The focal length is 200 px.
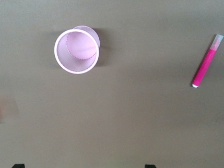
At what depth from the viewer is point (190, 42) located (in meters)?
0.498

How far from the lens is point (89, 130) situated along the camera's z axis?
0.586 meters

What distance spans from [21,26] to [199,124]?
21.16 inches

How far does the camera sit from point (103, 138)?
0.597 m

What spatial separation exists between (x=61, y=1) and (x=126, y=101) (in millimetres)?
294

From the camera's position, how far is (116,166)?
0.634m

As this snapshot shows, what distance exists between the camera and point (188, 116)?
57.0cm

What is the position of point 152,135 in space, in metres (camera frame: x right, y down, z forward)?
(0.119, 0.151, 0.592)

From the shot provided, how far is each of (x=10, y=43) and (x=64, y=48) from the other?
14.7 centimetres

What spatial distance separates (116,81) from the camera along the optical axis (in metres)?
0.532

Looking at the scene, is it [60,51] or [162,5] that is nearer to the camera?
[60,51]

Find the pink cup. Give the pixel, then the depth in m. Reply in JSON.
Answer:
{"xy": [76, 51], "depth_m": 0.500}

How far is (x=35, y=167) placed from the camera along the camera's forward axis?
639 millimetres

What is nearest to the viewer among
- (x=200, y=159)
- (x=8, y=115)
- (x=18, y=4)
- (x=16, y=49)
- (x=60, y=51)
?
(x=60, y=51)

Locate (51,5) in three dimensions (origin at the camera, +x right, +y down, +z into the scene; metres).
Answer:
(-0.138, -0.179, 0.466)

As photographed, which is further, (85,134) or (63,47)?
(85,134)

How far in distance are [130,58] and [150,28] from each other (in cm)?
8.0

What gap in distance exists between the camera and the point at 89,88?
539mm
